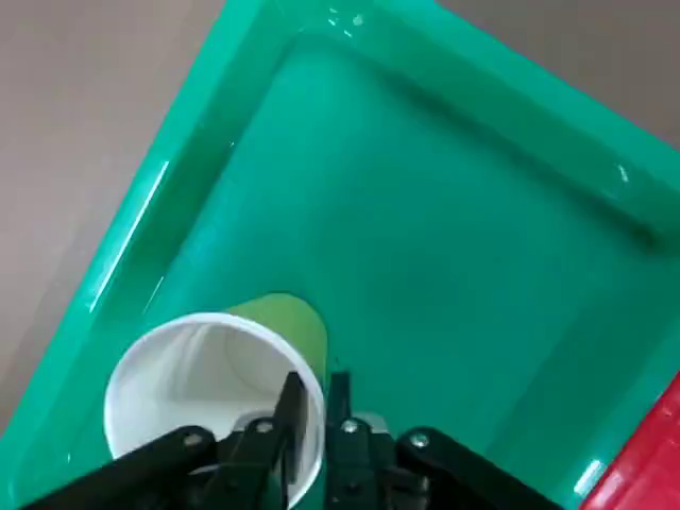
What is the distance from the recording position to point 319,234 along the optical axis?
21.6 centimetres

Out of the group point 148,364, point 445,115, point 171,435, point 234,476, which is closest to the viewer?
point 234,476

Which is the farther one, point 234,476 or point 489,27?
point 489,27

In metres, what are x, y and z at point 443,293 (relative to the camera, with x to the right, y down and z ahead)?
(0.054, 0.017, 0.217)

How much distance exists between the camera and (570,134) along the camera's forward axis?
183mm

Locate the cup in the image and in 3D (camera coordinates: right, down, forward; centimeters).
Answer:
(211,367), at (-5.9, 4.8, 18.7)

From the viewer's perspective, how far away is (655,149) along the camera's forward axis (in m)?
0.176

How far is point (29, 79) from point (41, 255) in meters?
0.093

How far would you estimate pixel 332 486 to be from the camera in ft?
0.265

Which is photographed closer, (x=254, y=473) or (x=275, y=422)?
(x=254, y=473)

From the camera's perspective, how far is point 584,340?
0.211m

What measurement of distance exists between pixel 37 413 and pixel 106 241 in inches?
3.77

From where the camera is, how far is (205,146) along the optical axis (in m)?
0.198

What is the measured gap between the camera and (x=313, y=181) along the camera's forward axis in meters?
0.214

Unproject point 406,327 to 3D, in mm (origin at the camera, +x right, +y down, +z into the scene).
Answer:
(34, 36, 220)

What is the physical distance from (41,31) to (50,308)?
0.147 meters

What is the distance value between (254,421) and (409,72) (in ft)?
0.566

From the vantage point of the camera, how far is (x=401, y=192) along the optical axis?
0.698ft
